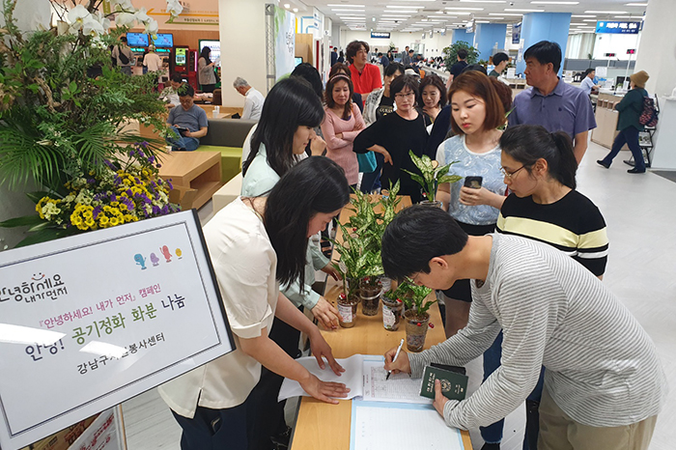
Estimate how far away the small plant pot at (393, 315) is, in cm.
186.4
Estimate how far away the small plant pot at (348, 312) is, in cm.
189.0
